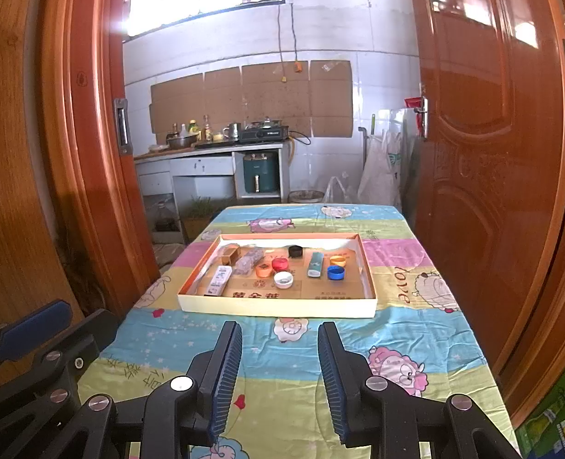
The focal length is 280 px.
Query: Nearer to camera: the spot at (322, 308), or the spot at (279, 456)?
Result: spot at (279, 456)
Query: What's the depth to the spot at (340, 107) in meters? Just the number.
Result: 2.137
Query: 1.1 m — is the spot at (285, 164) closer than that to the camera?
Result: no
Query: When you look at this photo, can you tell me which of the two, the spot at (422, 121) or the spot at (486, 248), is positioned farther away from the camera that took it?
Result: spot at (422, 121)
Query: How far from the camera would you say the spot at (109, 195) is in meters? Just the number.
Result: 0.396
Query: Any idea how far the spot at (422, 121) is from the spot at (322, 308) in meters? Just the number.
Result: 1.054
